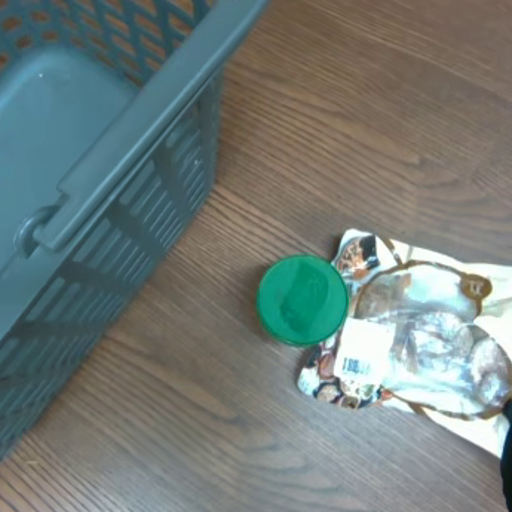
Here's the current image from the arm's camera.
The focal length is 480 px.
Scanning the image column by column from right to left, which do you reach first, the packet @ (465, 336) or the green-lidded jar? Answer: the packet
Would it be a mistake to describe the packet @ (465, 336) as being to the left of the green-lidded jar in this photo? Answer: yes
